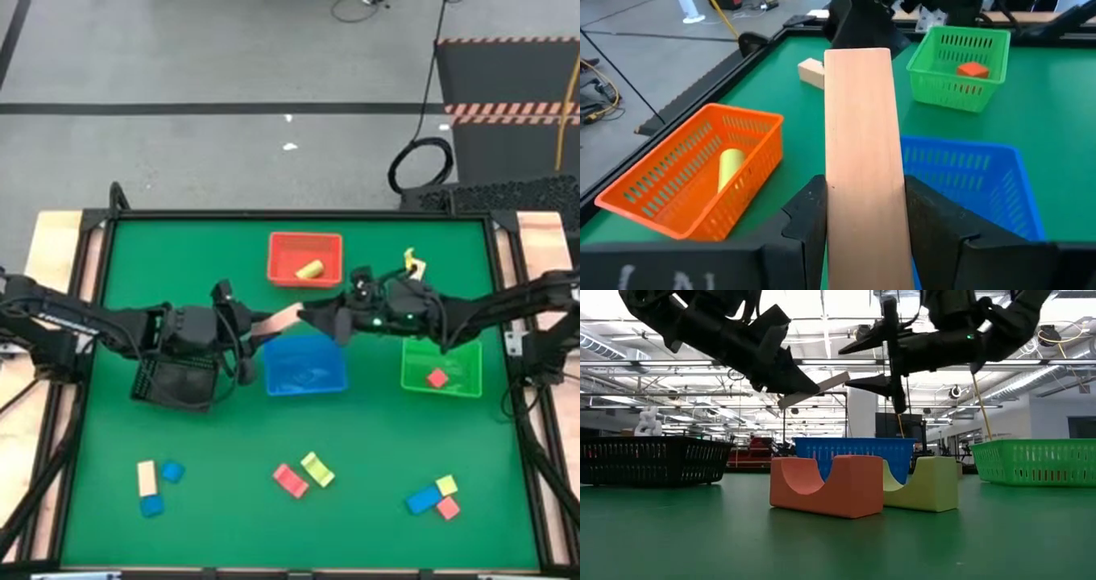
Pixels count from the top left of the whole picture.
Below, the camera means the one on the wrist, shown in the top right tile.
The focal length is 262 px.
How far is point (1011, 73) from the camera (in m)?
0.40
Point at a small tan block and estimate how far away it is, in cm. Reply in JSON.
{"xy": [811, 72], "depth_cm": 41.4}
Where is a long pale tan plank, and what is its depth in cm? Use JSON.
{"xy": [857, 138], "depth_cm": 11.2}
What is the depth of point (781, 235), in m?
0.06
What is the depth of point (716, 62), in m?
2.40
